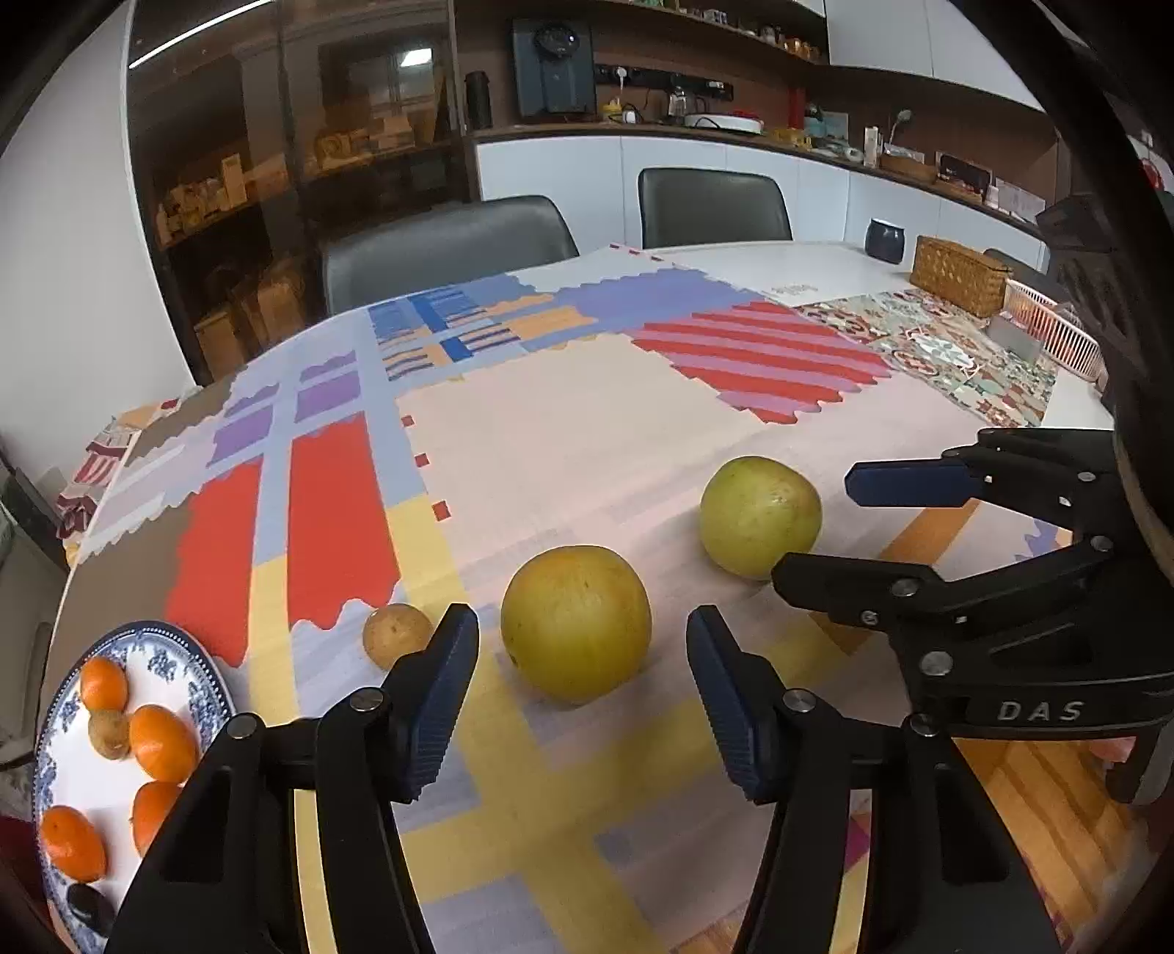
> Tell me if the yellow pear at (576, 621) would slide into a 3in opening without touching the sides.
Yes
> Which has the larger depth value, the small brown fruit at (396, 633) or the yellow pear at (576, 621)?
The small brown fruit
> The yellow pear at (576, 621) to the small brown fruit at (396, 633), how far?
0.068m
